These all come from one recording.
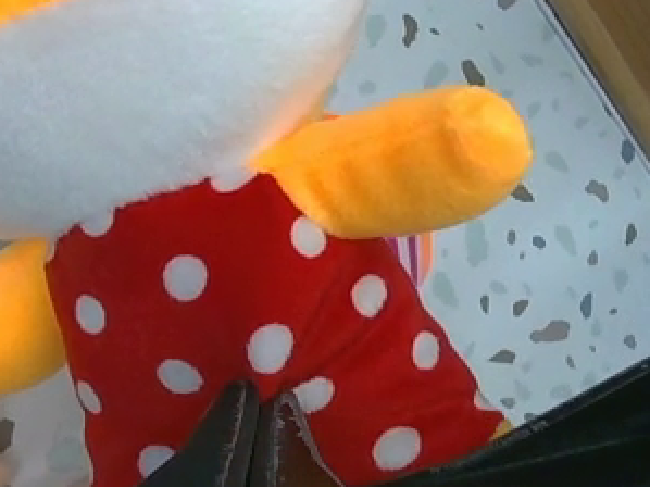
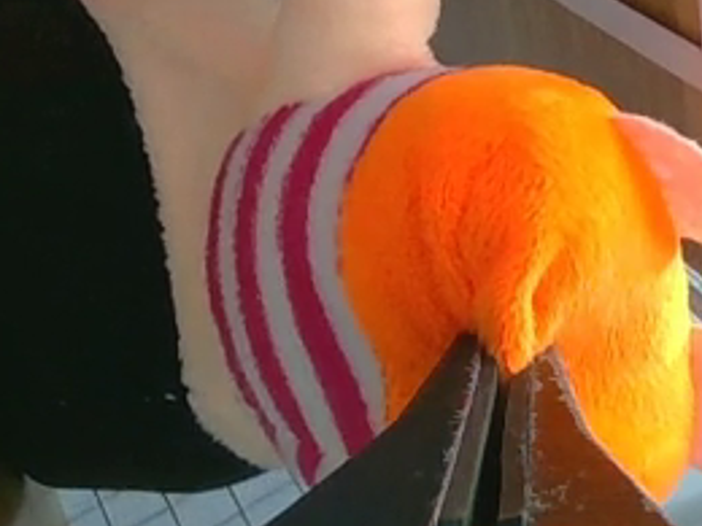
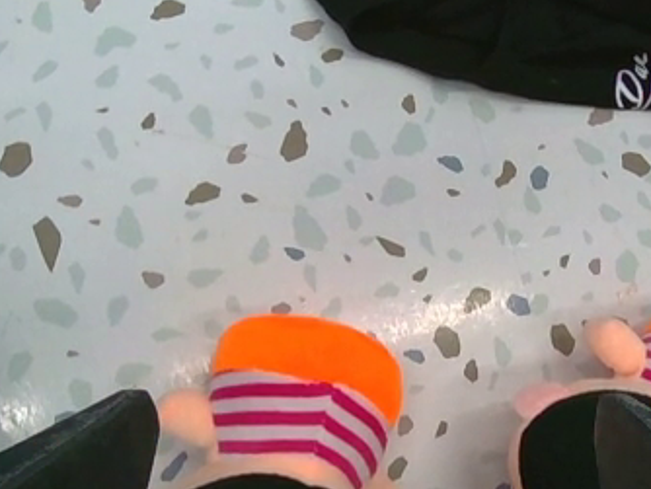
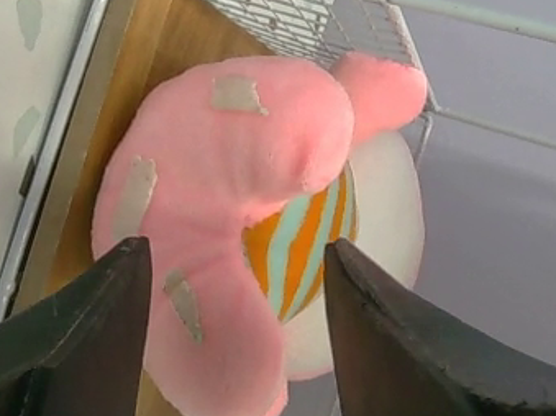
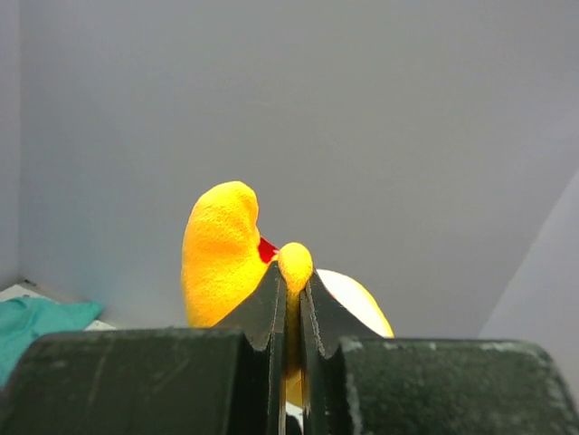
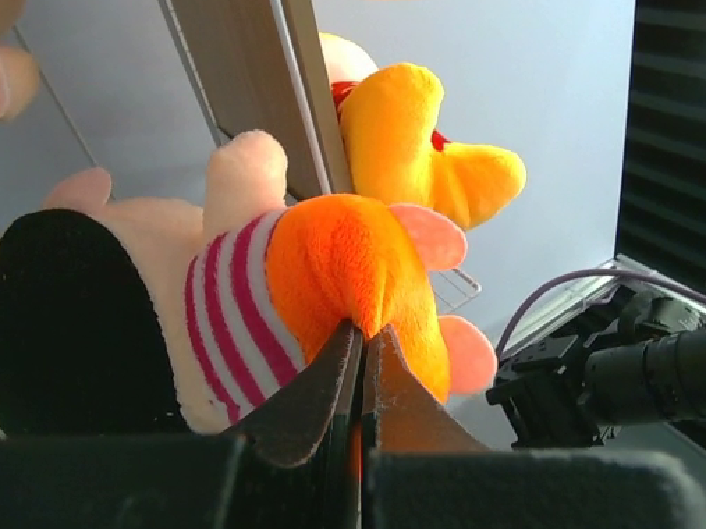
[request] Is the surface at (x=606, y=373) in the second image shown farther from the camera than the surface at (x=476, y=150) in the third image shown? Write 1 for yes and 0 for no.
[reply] 0
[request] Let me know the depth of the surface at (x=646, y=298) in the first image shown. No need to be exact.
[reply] about 0.53 m
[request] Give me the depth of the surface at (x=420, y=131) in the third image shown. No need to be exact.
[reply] about 0.45 m
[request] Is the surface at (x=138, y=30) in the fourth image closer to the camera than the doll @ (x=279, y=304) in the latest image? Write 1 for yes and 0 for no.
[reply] 0
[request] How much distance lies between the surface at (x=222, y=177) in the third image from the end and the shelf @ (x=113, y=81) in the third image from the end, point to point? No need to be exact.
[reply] about 0.05 m
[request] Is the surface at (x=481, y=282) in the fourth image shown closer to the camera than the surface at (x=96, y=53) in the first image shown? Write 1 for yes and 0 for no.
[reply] 0
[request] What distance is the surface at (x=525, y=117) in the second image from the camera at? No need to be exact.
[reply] about 0.14 m
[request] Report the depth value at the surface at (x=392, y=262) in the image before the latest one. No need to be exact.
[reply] about 0.76 m
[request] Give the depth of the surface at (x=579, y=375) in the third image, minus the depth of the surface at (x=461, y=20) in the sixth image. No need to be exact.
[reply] -0.10 m
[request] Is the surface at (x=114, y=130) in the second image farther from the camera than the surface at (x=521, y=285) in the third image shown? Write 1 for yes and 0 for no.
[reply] 0
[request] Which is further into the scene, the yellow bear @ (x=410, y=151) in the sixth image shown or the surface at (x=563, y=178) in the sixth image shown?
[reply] the surface at (x=563, y=178) in the sixth image shown
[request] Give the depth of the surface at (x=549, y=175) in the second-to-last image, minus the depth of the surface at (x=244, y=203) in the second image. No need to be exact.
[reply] 0.47 m
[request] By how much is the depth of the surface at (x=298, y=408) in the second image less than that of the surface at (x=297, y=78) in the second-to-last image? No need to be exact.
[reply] 0.53 m
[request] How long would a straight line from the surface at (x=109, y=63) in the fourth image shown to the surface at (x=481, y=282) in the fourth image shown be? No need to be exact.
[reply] about 0.31 m
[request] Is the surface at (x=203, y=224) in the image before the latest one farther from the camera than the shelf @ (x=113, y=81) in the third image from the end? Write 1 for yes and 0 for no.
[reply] 0
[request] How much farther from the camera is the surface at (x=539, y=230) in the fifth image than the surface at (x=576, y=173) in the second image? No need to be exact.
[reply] 0.53 m
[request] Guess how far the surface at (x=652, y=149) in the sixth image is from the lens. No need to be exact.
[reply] about 2.00 m
